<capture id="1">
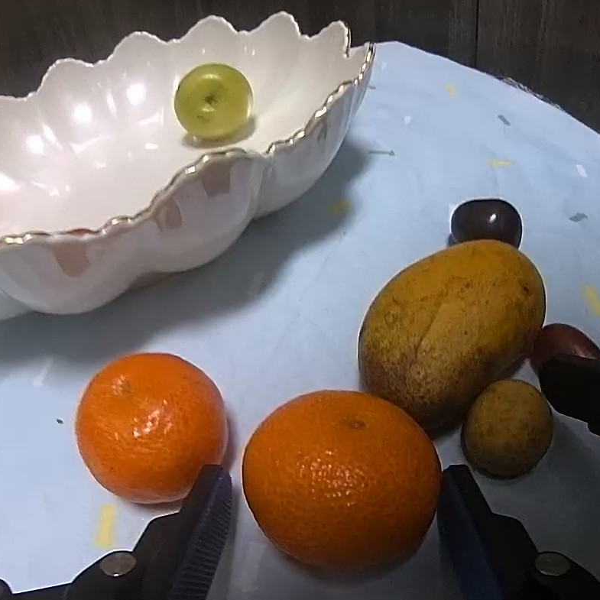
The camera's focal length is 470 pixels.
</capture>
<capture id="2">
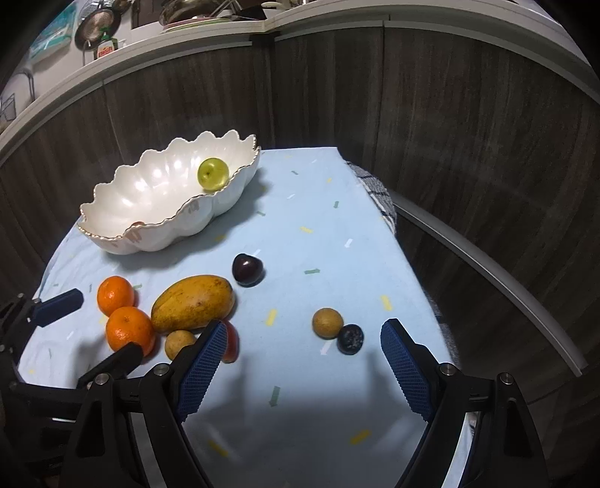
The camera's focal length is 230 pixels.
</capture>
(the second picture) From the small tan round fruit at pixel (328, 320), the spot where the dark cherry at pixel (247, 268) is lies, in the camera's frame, 0.066 meters to the left, 0.035 meters up and 0.037 meters forward.
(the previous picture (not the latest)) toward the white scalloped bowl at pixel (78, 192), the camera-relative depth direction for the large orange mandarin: farther
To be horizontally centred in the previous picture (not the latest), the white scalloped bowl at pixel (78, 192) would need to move right.
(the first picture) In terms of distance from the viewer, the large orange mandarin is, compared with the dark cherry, closer.
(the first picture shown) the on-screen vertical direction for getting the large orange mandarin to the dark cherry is up
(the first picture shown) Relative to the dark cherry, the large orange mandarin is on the left in the image.
